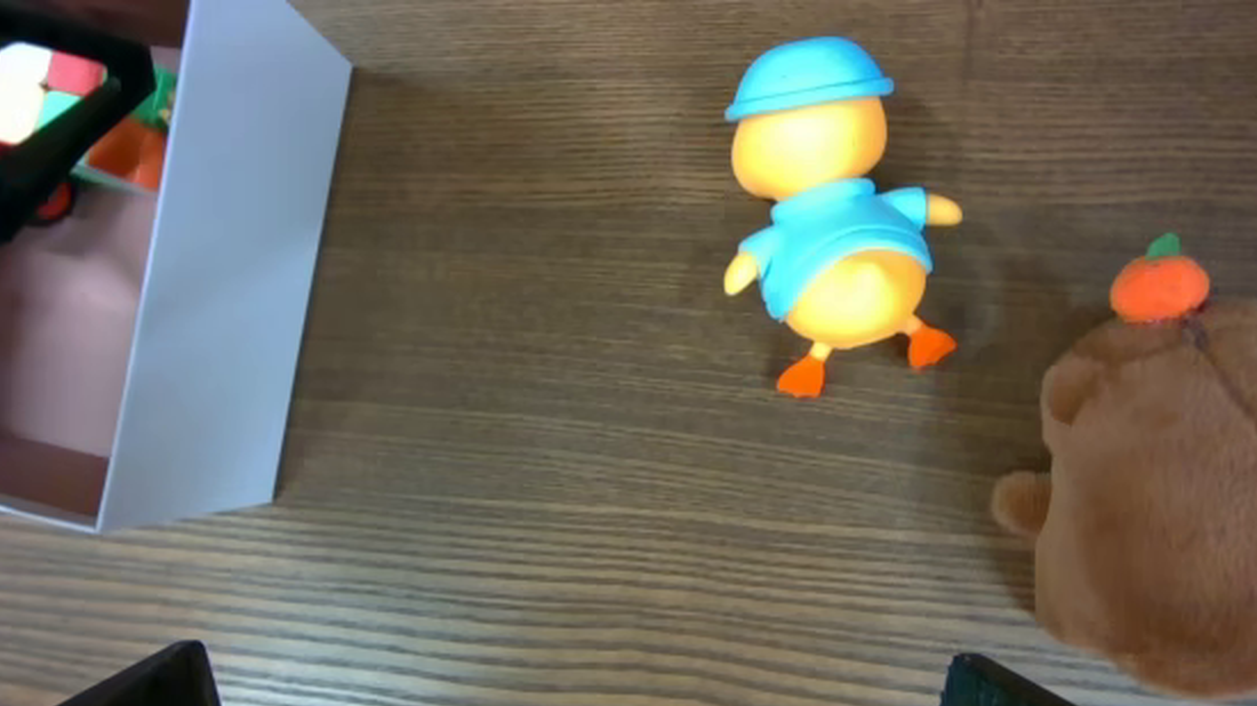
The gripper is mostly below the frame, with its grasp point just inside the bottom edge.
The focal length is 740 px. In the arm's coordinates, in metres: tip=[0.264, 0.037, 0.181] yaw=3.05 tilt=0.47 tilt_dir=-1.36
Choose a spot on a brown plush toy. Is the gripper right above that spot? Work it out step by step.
Brown plush toy: at (1173, 517)
Going straight down, the gripper lands at: (667, 510)
Offset right in the image: about 0.137 m
Offset up in the image: about 0.010 m
Image right, in the arm's axes = (cos(yaw), sin(yaw)) = (cos(3.05), sin(3.05)) = (-0.996, 0.091)
Image up, in the arm's axes = (-sin(yaw), cos(yaw)) = (-0.091, -0.996)
Move = offset right * image right + offset up * image up = 0.137 * (-0.996, 0.091) + 0.010 * (-0.091, -0.996) = (-0.137, 0.003) m
Goal = tip + move = (0.264, 0.037) + (-0.137, 0.003) = (0.127, 0.040) m
Distance to move = sqrt((-0.137)^2 + 0.003^2) = 0.137 m
Lined up (within 0.02 m)? 0.137 >= 0.02, so no
